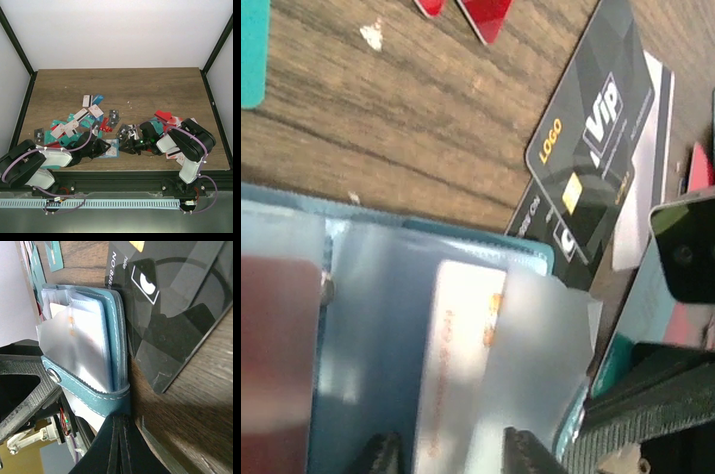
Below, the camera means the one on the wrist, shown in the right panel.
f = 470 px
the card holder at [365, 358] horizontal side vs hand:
left
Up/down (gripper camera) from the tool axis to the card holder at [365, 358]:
up
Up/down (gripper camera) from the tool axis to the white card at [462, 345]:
up
